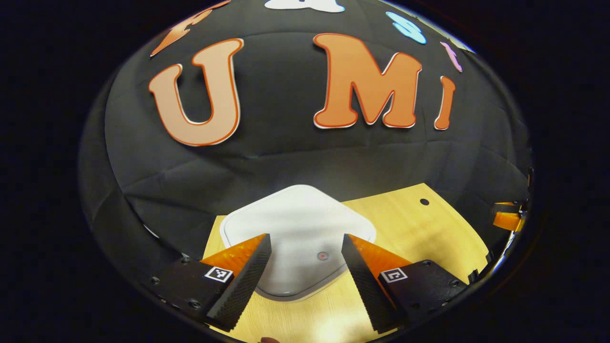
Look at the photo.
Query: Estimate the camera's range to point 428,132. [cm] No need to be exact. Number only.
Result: 44
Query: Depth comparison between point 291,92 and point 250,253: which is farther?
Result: point 291,92
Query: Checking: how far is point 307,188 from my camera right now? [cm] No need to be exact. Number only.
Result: 33
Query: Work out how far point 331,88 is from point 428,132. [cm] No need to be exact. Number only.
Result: 45
